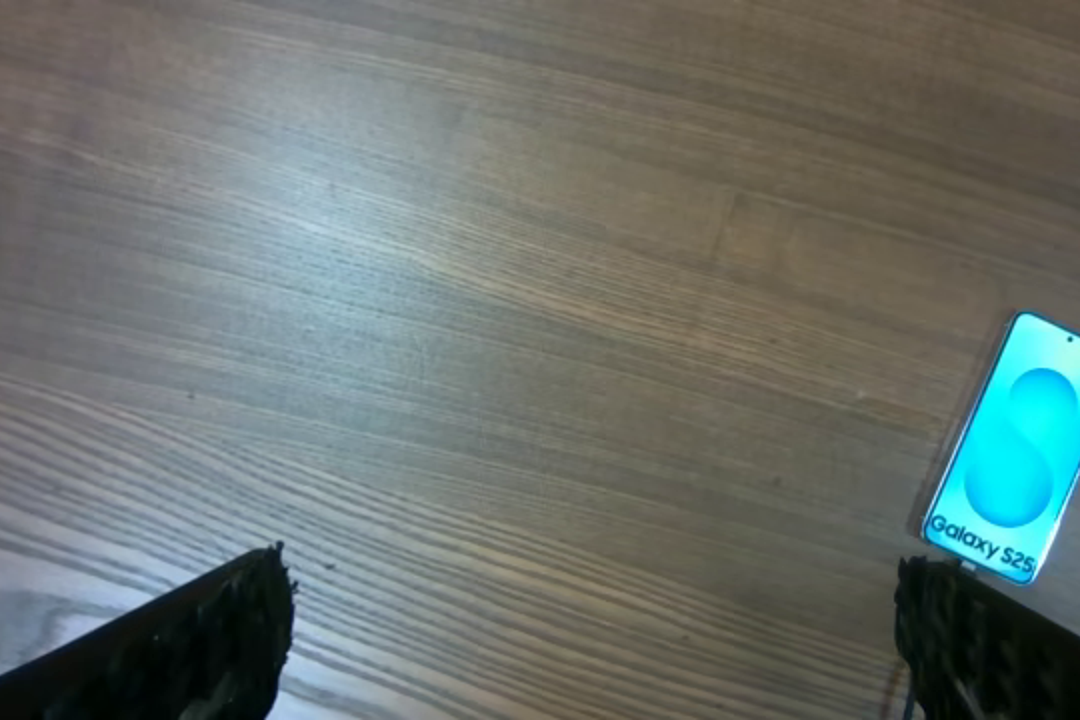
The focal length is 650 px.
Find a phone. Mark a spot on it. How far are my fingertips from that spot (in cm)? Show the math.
Where the fingertips would meet: pixel (601, 591), depth ≈ 9.5 cm
Phone: pixel (1027, 437), depth ≈ 37.2 cm
Forward = object depth - fingertip depth = 37.2 - 9.5 = 27.7 cm
Right of the fingertips ≈ 24.4 cm
Down from the fingertips ≈ 1.0 cm
Straight-line distance = √(forward² + right² + down²) = √(27.7² + 24.4² + 1.0²) = 36.9 cm
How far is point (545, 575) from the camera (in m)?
0.36
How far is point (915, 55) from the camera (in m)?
0.39
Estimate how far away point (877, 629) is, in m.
0.37
